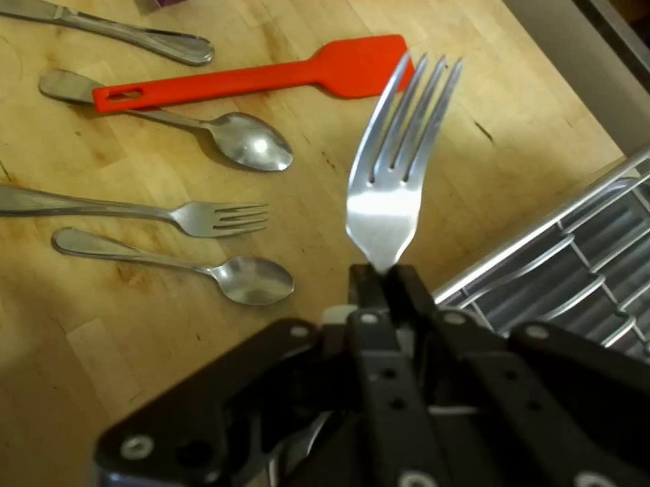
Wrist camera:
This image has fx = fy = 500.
Guess how far the shiny silver metal fork seen at column 385, row 220 is from the lens. (in millimeters) A rough figure will do.

167

Quick one: depth of the red spatula seen at column 252, row 77, in millimeters? A rough figure will do.

388

How far back from the lens is the silver spoon seen at column 250, row 279, in millimeters? A rough figure will do.

340

What is the direct line distance between the silver spoon seen at column 250, row 279 and the point at column 53, row 166, in millimeters? A rough figure will do.

164

Which is further off, the point at column 560, row 90 or the point at column 53, row 166?

point at column 560, row 90

Measure the point at column 395, row 350 to the point at column 425, row 231, straight line. (in millimeters) A rough figure will do.

295

From the silver table knife seen at column 122, row 33, how far is the red spatula seen at column 252, row 77, in millimeters? A rough figure will do.

106

